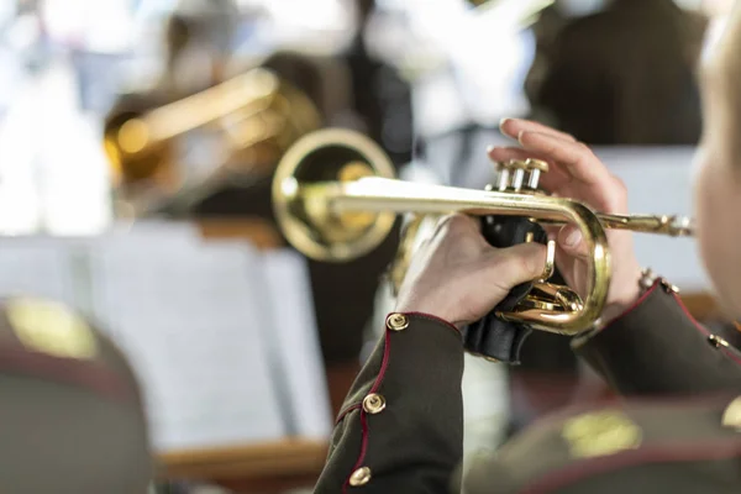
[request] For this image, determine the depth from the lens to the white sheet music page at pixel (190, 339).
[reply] Its depth is about 151.4 centimeters.
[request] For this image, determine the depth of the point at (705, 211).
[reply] Its depth is about 91.4 centimeters.
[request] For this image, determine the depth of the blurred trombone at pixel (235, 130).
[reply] Its depth is about 247.4 centimeters.
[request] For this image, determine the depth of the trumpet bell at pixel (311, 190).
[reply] Its depth is about 148.0 centimeters.
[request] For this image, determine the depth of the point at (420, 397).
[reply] Its depth is about 101.2 centimeters.
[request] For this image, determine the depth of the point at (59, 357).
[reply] Its depth is about 73.3 centimeters.
